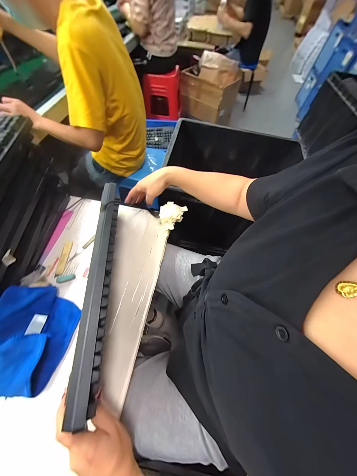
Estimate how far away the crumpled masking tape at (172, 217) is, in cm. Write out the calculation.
Endpoints: (159, 211), (187, 211)
Physical size ≈ 8.4 cm
Size in the image = 187 - 159 = 28 px
Focal length ≈ 170 px
Distance from the camera = focal length × physical size / size in the image = 170 × 8.4 / 28 = 51.0 cm
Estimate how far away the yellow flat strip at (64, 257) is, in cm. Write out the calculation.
Endpoints: (69, 241), (57, 276)
Physical size ≈ 9.8 cm
Size in the image = √((69 - 57)² + (276 - 241)²) = 37 px
Distance from the camera = focal length × physical size / size in the image = 170 × 9.8 / 37 = 45.0 cm
